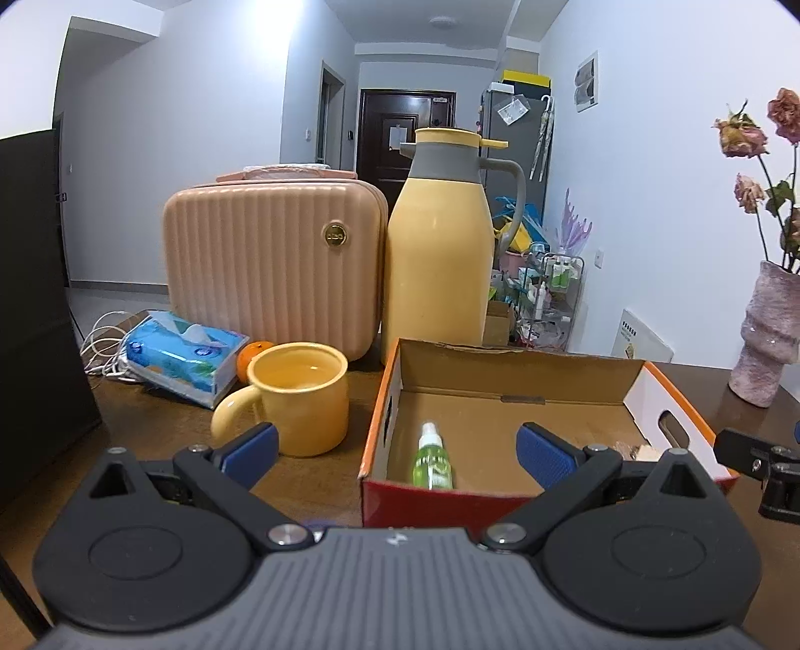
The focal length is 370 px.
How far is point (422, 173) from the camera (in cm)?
40.9
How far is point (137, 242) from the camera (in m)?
2.696
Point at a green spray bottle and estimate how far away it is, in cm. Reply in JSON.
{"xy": [433, 458], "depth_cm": 30.1}
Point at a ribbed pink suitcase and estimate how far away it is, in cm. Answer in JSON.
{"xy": [270, 260], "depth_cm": 43.1}
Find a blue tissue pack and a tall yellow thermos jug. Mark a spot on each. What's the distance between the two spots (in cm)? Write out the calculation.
Blue tissue pack: at (185, 355), depth ≈ 36.6 cm
Tall yellow thermos jug: at (440, 250), depth ≈ 41.8 cm
Difference across the image ≈ 30.8 cm
Depth difference = 41.8 − 36.6 = 5.2 cm
Distance = √(difference across the image² + depth difference²) = √(30.8² + 5.2²) = 31.2 cm
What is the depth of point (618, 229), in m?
1.456
